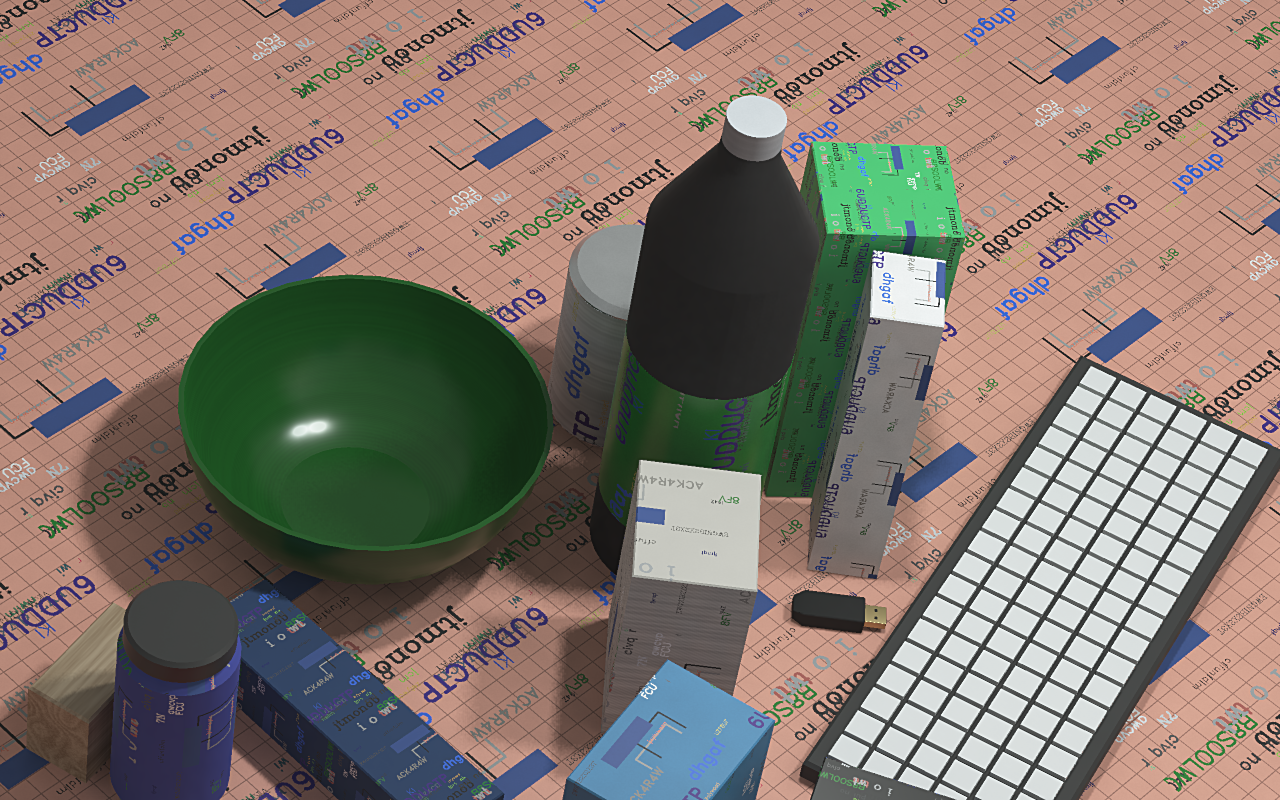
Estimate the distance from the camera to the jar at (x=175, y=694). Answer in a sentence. The distance from the camera to the jar at (x=175, y=694) comes out to 1.92m.
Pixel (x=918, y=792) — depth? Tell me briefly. Pixel (x=918, y=792) lies at roughly 1.89m from the camera.
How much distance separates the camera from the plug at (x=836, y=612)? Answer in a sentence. Looking through the camera, the plug at (x=836, y=612) is about 2.14m away.
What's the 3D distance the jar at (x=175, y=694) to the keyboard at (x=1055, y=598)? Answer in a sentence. The distance of the jar at (x=175, y=694) from the keyboard at (x=1055, y=598) is about 0.51m.
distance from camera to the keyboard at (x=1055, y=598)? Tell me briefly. The depth of the keyboard at (x=1055, y=598) is 2.16m.
